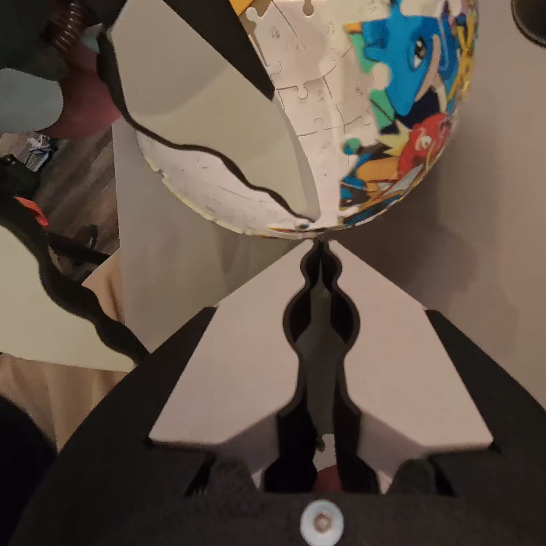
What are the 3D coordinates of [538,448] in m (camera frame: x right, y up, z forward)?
(0.047, -0.031, 0.057)

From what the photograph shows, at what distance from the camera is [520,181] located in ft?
0.439

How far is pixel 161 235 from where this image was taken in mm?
299

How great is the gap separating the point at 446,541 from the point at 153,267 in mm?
276

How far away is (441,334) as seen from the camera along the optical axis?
0.270ft

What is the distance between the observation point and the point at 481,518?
46mm

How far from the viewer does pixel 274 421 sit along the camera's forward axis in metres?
0.068

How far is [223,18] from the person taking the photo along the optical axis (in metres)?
0.090

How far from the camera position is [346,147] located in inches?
4.02

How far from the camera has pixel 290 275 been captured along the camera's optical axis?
0.357 feet

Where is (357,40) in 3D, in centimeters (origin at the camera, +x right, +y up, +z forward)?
(2.2, 5.8, 8.8)

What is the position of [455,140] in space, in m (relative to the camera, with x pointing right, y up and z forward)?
(0.086, 0.062, 0.158)

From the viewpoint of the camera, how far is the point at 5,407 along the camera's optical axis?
337 millimetres
